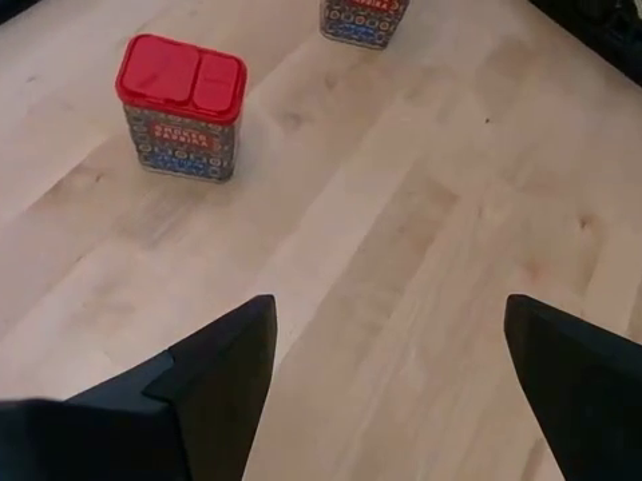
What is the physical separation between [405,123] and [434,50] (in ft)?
0.32

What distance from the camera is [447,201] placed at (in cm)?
35.8

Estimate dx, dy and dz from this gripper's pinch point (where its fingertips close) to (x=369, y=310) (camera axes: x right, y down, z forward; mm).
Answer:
(18, 30, 202)

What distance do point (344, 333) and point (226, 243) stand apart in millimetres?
102

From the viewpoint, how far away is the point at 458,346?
0.32 meters

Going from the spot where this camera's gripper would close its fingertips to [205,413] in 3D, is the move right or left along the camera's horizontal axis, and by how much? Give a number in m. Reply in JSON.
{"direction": "left", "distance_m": 0.035}

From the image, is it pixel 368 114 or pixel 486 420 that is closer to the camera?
pixel 486 420

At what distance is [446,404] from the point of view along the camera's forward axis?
11.77 inches

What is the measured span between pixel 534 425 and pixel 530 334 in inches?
10.61

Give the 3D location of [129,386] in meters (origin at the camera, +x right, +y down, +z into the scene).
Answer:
(-0.028, 0.022, 0.065)

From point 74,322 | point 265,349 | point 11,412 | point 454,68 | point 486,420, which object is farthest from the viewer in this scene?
point 454,68

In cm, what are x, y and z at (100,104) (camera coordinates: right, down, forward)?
(-15.6, -9.6, 31.7)

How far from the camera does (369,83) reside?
0.38 m

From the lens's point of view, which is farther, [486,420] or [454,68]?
[454,68]

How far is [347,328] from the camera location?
30.2 cm

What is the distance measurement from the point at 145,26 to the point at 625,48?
488mm

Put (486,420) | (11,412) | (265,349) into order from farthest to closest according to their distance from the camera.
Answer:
(486,420) → (265,349) → (11,412)

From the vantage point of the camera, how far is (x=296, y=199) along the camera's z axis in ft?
1.07

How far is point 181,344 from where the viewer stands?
81mm

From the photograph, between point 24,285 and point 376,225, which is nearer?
point 24,285

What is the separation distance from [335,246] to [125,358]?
15.4 cm

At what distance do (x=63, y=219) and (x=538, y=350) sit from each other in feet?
0.95

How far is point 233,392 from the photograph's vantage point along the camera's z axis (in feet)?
0.26

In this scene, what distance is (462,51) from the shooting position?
0.42 m

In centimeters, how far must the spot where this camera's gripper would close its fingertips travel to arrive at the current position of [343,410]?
19.6

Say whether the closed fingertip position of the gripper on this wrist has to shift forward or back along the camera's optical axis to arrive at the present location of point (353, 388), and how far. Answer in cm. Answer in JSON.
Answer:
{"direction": "forward", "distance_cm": 18.0}

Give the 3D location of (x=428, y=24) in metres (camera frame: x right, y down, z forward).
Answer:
(0.107, -0.214, 0.424)
